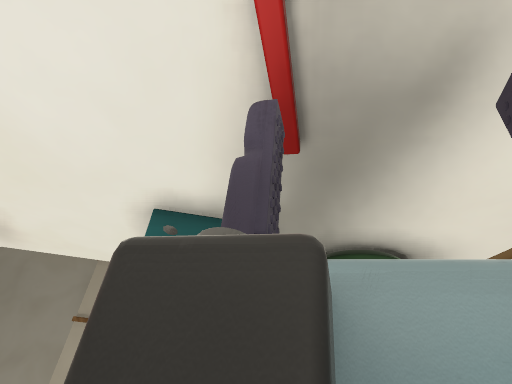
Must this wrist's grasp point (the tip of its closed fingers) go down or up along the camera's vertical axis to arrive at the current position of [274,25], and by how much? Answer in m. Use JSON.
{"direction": "up", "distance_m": 0.043}

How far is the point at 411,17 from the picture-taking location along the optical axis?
5.24 inches

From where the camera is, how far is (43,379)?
229.4cm

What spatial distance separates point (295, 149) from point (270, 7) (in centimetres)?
8.9

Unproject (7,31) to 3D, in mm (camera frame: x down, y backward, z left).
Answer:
(-85, -158, 132)

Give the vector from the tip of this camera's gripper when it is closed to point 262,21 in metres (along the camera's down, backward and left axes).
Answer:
(-0.044, -0.014, 0.008)

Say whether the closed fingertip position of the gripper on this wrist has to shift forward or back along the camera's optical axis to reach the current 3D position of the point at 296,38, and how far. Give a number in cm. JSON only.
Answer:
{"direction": "forward", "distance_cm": 3.1}

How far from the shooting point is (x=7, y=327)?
96.07 inches

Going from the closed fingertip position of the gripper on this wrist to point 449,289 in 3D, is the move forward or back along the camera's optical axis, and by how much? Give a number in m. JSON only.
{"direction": "back", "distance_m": 0.066}

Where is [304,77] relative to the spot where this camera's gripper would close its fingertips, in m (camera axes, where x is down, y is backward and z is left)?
(-0.033, -0.049, -0.016)

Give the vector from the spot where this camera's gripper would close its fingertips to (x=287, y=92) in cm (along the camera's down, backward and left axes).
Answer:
(-2.3, -4.4, -0.6)

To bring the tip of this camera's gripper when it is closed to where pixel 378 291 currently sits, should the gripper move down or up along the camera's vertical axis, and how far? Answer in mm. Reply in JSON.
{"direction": "down", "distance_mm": 47}

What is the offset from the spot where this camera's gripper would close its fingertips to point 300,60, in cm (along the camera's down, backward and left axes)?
(-3.9, -4.1, -1.3)

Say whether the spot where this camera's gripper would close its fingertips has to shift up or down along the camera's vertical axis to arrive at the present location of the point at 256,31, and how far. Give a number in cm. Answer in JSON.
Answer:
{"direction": "up", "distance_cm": 4.8}

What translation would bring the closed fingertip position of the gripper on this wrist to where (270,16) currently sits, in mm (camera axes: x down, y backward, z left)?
(-45, -12, 4)

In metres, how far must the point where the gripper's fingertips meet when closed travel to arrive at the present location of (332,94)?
0.071

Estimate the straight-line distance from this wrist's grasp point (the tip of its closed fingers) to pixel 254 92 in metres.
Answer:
0.068

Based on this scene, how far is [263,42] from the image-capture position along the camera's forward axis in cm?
13.7
